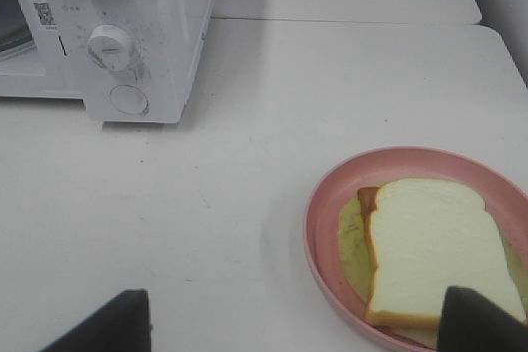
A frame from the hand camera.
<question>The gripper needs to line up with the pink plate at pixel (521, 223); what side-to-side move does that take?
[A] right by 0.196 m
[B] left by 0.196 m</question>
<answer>A</answer>
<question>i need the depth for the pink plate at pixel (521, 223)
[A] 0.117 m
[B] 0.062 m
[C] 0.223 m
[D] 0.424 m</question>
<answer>D</answer>
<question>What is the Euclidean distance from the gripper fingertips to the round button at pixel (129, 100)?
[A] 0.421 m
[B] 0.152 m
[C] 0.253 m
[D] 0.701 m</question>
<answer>A</answer>
